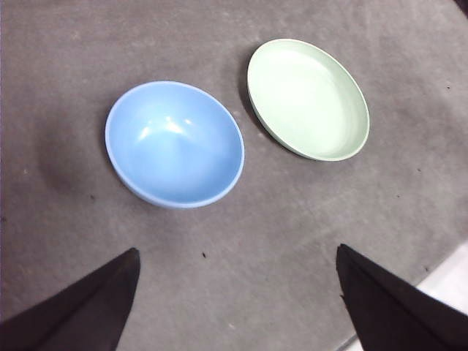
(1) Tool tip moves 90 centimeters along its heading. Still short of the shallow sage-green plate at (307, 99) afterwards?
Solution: nope
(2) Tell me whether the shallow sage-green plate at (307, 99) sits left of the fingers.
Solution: nope
